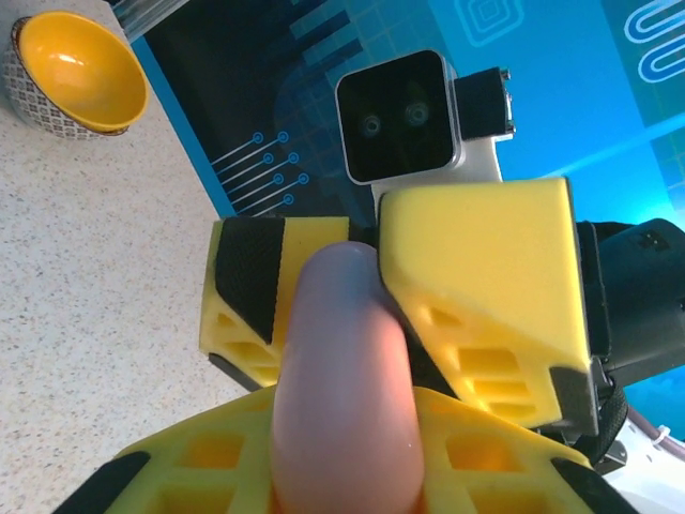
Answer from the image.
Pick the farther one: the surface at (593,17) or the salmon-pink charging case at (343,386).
the surface at (593,17)
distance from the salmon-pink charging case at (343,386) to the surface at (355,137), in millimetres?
120 mm
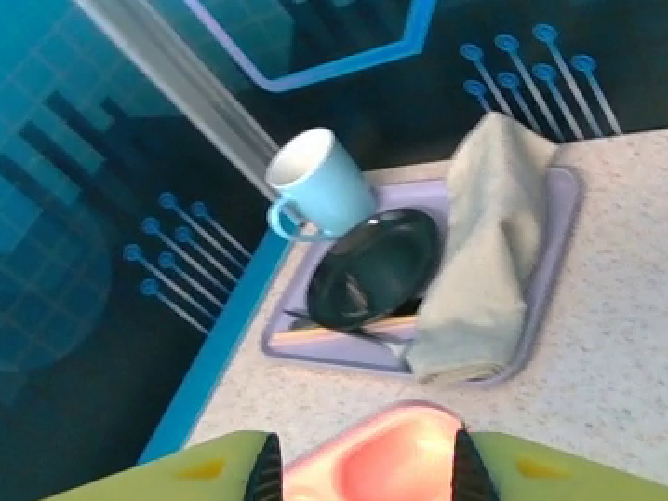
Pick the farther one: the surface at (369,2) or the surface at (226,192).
the surface at (226,192)
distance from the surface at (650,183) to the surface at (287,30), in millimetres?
378 mm
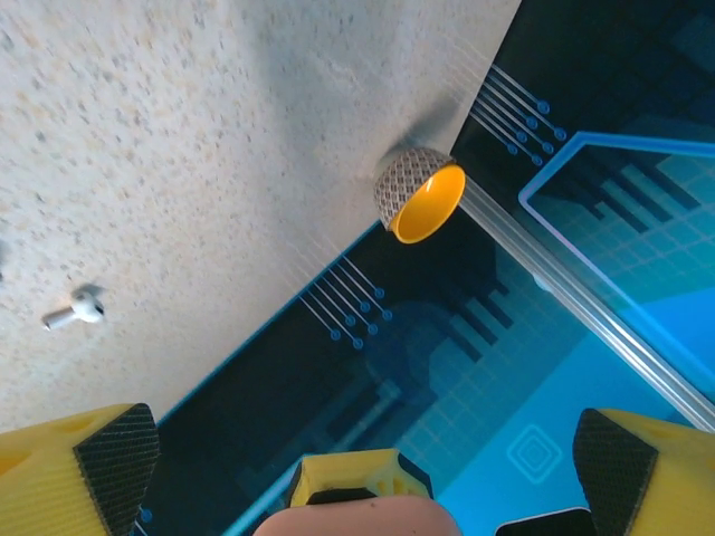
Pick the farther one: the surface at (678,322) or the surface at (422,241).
the surface at (422,241)
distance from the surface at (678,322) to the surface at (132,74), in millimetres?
773 mm
